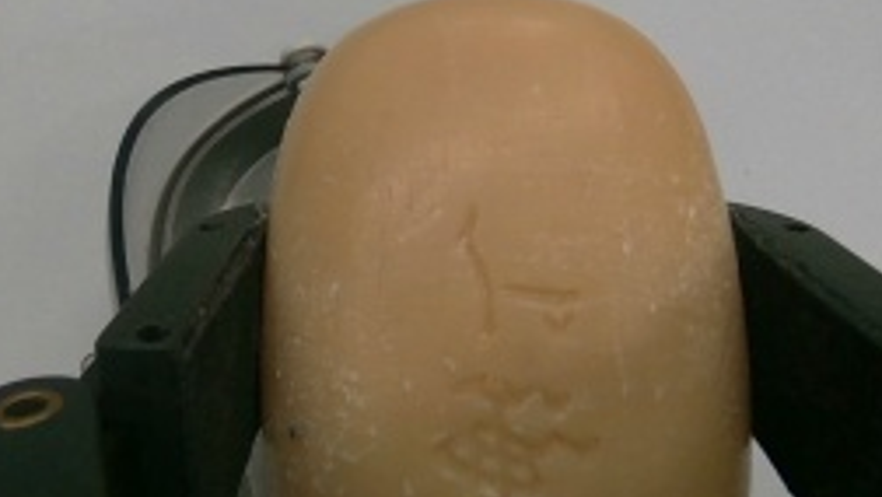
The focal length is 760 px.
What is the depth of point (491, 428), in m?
0.071
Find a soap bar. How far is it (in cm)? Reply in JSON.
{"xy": [509, 362], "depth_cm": 7.2}
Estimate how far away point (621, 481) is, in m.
0.071
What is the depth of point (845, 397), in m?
0.072
